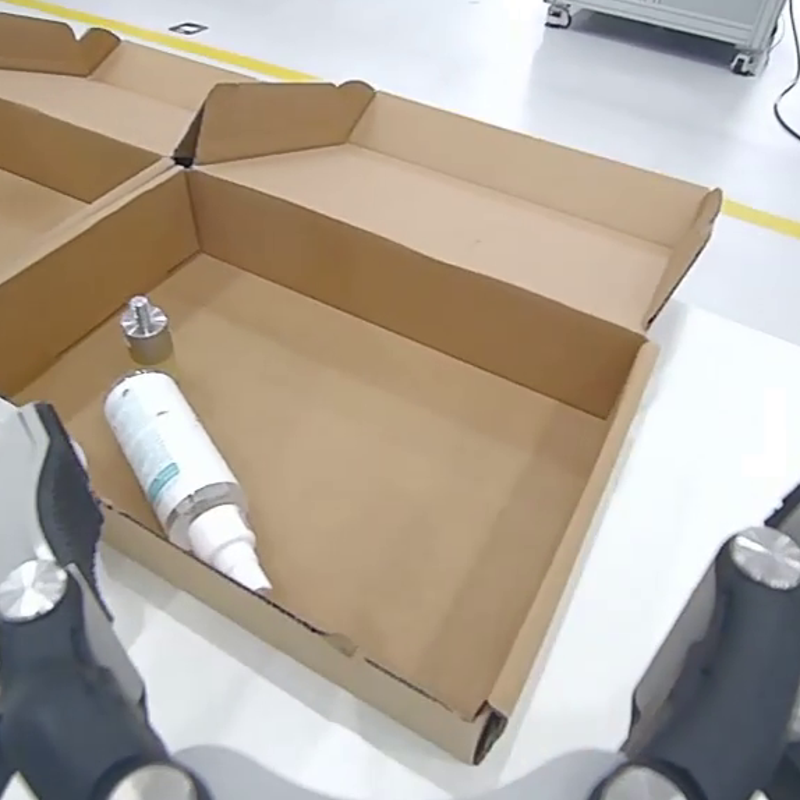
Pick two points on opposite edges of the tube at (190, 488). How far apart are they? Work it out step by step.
True size ≈ 3.9 cm
Opposite edges: (152, 511), (227, 468)
Size in the image = √((227 − 152)² + (511 − 468)²) = 86 px
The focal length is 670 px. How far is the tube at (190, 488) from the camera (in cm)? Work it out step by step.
Depth = focal length × true size / size in the image = 670 × 3.9 / 86 = 30.4 cm
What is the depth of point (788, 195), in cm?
170.3
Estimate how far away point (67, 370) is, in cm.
39.8
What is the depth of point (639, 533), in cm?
34.8
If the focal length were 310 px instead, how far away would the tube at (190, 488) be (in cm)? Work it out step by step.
Depth = focal length × true size / size in the image = 310 × 3.9 / 86 = 14.1 cm
